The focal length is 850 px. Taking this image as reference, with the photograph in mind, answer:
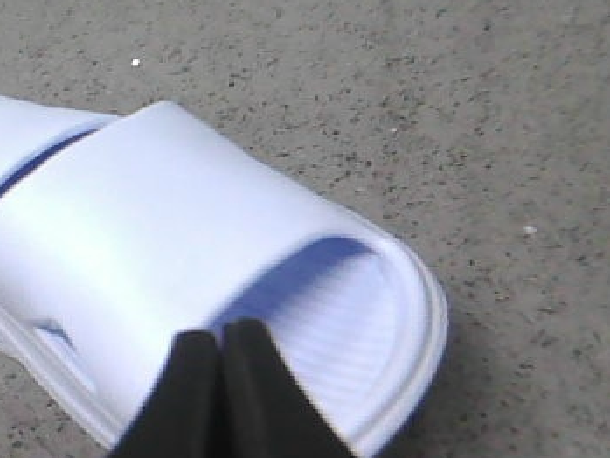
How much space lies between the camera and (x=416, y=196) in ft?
1.118

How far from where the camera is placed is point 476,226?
1.074 feet

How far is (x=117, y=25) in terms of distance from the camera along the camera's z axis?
1.469 ft

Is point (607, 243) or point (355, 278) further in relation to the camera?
point (607, 243)

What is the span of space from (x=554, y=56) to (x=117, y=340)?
9.82 inches

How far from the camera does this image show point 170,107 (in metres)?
0.269

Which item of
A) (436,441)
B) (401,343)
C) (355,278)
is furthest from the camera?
(436,441)

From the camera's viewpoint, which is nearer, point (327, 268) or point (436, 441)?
point (327, 268)

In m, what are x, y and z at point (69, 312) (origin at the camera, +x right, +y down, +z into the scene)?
(-0.061, 0.022, 0.220)

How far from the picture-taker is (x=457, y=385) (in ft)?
0.945

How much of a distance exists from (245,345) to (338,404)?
9.7 cm

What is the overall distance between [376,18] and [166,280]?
0.243 m

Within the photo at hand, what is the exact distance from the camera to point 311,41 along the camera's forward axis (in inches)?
16.22

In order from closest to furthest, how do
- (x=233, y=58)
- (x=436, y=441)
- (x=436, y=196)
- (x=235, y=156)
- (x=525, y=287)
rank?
(x=235, y=156), (x=436, y=441), (x=525, y=287), (x=436, y=196), (x=233, y=58)

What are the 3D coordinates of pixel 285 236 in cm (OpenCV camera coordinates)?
(-0.5, 0.2, 22.5)

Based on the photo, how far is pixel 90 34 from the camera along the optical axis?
447 mm

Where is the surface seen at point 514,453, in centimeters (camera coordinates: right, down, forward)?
(6.2, 6.6, 27.1)

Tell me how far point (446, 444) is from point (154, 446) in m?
0.205

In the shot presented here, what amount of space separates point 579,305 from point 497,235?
0.038 metres

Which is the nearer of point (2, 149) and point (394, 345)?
point (394, 345)

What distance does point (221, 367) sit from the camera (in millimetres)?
101

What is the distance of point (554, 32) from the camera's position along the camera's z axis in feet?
1.275

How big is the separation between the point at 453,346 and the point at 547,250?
0.052m
